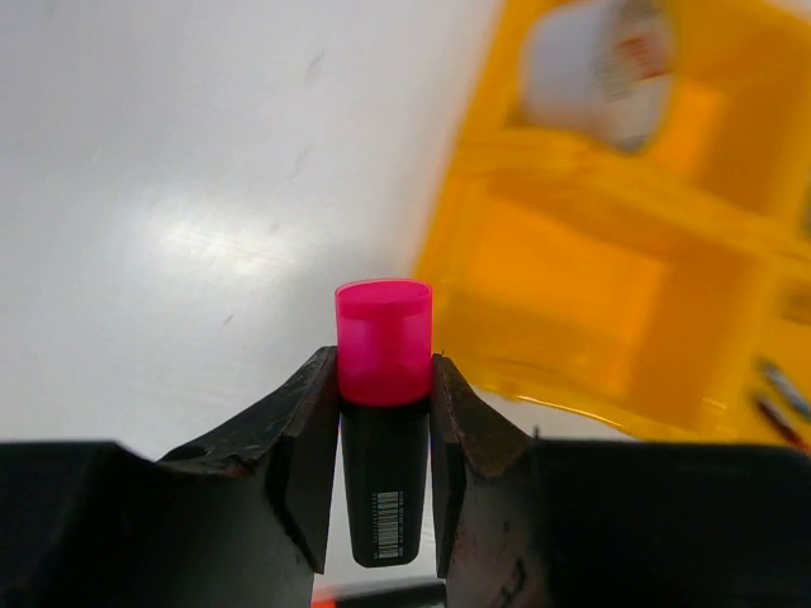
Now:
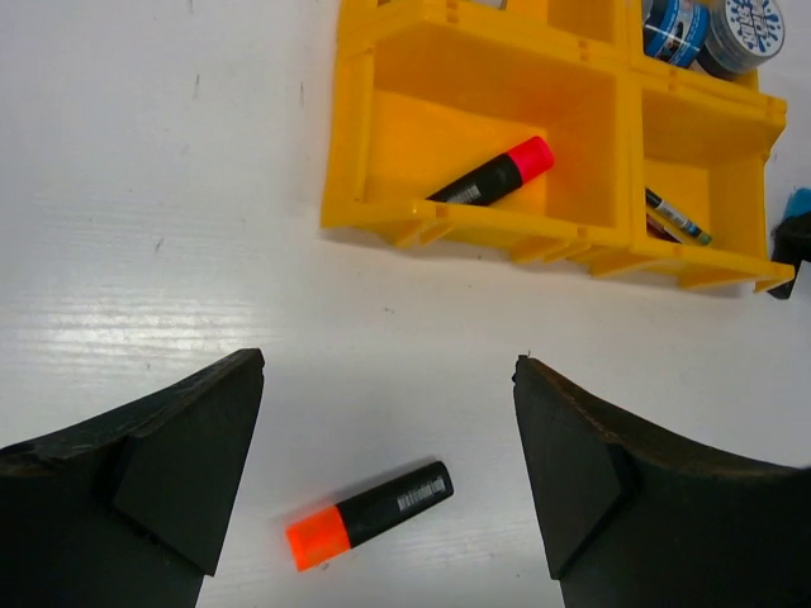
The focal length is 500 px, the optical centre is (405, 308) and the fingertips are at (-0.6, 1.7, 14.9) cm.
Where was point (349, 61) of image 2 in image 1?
[462, 176]
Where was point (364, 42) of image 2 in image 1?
[480, 166]
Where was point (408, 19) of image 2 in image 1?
[532, 159]
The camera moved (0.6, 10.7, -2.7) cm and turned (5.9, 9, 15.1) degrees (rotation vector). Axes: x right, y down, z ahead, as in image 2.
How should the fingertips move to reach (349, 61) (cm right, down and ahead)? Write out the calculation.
Same point in image 1: (462, 176)
Lens distortion: small
Corrected for the turn = (462, 176) rotated by (-5.9, -9, -15.1) degrees = (355, 230)
Shift in y = 230 - 61 = 169 px
Pixels from centre = 230 - 308 = -78 px
Depth = (focal length * move down - pixels from centre * move ahead) / shift = (500 * 10.7 - (-78) * (-2.7)) / 169 = (5350 - 210.6) / 169 = 5139.4 / 169 = 30.4 cm
Right of the camera ≈ -3.5 cm
Down from the camera ≈ -15.2 cm
Offset = (right, down, depth) - fingertips = (-3.5, -15.2, 30.4) - (-0.6, 1.7, 14.9) = (-2.9, -16.9, 15.5) cm
Would the fingertips close on that exact spot? no
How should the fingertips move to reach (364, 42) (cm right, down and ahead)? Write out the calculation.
Same point in image 1: (480, 166)
Lens distortion: small
Corrected for the turn = (480, 166) rotated by (-5.9, -9, -15.1) degrees = (369, 216)
Shift in y = 216 - 42 = 174 px
Pixels from centre = 216 - 308 = -92 px
Depth = (focal length * move down - pixels from centre * move ahead) / shift = (500 * 10.7 - (-92) * (-2.7)) / 174 = (5350 - 248.4) / 174 = 5101.6 / 174 = 29.3 cm
Right of the camera ≈ -2.4 cm
Down from the camera ≈ -15.8 cm
Offset = (right, down, depth) - fingertips = (-2.4, -15.8, 29.3) - (-0.6, 1.7, 14.9) = (-1.8, -17.5, 14.4) cm
Would the fingertips close on that exact spot? no
